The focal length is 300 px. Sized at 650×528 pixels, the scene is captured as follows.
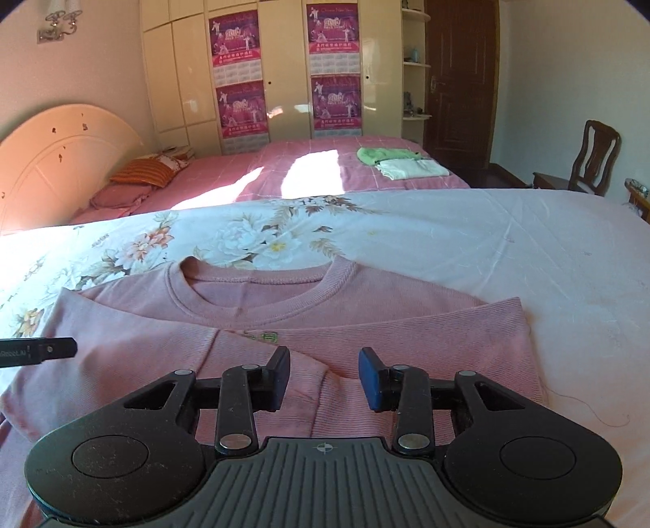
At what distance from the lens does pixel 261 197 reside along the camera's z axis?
41.58 inches

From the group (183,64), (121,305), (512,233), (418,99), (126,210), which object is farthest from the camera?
(418,99)

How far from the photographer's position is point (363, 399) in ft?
0.633

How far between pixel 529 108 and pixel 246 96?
2.566 metres

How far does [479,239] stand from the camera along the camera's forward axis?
13.30 inches

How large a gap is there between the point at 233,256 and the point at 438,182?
102.2 centimetres

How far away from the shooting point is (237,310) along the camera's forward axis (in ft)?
0.894

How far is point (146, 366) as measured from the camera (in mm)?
212

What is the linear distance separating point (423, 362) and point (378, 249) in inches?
6.18

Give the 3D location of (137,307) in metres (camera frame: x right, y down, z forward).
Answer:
(-0.203, 0.027, 0.280)

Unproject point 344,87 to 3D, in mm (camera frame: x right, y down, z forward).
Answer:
(151, -1521, 2023)

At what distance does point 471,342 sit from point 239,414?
0.666 ft

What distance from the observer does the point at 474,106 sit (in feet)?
8.075

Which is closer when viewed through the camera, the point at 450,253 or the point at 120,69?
the point at 450,253

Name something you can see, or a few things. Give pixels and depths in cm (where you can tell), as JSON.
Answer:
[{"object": "headboard", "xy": [57, 159]}, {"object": "pink bed", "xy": [284, 167], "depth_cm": 135.4}, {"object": "wooden chair", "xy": [589, 159]}]

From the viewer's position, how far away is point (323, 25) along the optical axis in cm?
167.4

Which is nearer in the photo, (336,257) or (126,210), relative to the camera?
(336,257)

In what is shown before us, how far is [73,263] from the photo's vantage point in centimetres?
37.0
